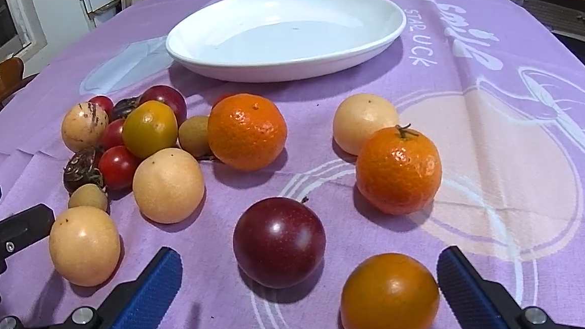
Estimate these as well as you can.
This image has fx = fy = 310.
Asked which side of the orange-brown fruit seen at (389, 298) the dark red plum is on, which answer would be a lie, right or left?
right
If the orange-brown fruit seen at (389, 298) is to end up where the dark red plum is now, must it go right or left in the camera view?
left
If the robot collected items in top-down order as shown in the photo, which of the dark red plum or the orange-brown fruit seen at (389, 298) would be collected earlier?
the dark red plum
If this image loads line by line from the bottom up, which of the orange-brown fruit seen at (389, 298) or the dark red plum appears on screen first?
the orange-brown fruit
